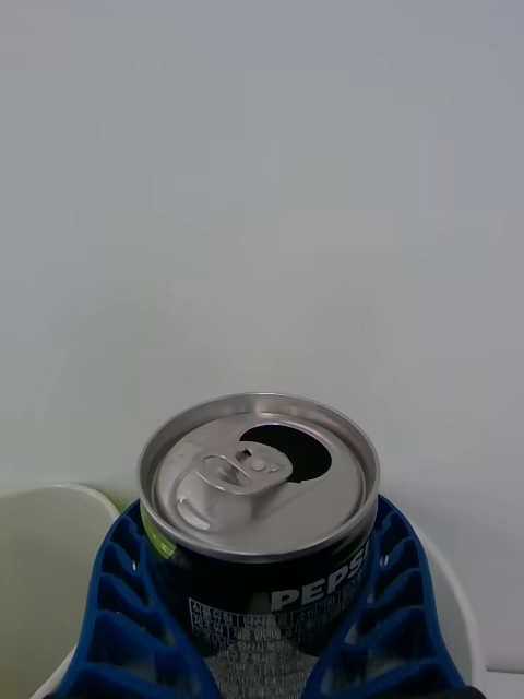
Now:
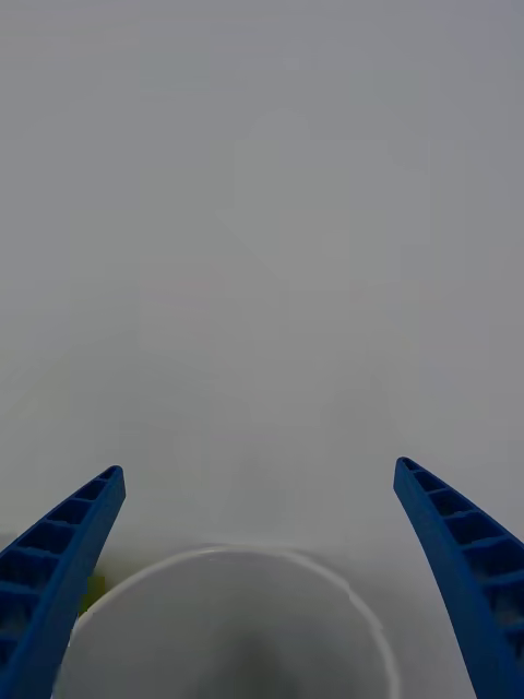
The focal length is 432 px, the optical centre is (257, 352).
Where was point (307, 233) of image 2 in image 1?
[347, 129]
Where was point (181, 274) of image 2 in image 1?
[194, 195]
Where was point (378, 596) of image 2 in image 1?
[428, 522]
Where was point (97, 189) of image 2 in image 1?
[75, 92]
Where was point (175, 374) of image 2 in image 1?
[197, 314]
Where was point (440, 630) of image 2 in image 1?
[490, 546]
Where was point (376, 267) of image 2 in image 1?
[433, 167]
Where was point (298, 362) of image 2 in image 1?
[341, 289]
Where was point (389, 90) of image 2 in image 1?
out of view
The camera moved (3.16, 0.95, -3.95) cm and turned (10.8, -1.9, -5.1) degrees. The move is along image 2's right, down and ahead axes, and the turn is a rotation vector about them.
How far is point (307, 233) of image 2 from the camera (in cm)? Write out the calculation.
In image 1: (347, 129)
Lens distortion: small
Corrected for the turn = (347, 129) rotated by (-10.8, 1.9, 5.1) degrees = (370, 231)
Disparity in x = 370 - 307 = 63 px
Pixels from centre = 370 - 257 = 113 px
Depth = (focal length * move right - pixels from centre * move ahead) / disparity = (432 * 3.16 - 113 * (-3.95)) / 63 = (1365.12 - (-446.35)) / 63 = 1811.47 / 63 = 28.8 cm
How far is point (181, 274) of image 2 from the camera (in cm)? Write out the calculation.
In image 1: (194, 195)
Lens distortion: small
Corrected for the turn = (194, 195) rotated by (-10.8, 1.9, 5.1) degrees = (221, 279)
Disparity in x = 221 - 181 = 40 px
Pixels from centre = 221 - 257 = -36 px
Depth = (focal length * move right - pixels from centre * move ahead) / disparity = (432 * 3.16 - (-36) * (-3.95)) / 40 = (1365.12 - 142.2) / 40 = 1222.92 / 40 = 30.6 cm
